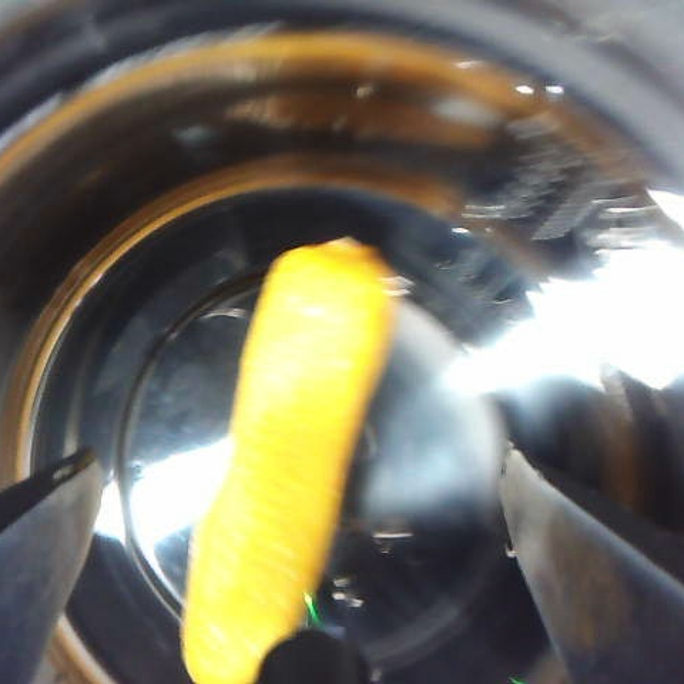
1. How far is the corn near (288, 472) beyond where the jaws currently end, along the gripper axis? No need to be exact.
3cm
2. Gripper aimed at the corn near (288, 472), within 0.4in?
no
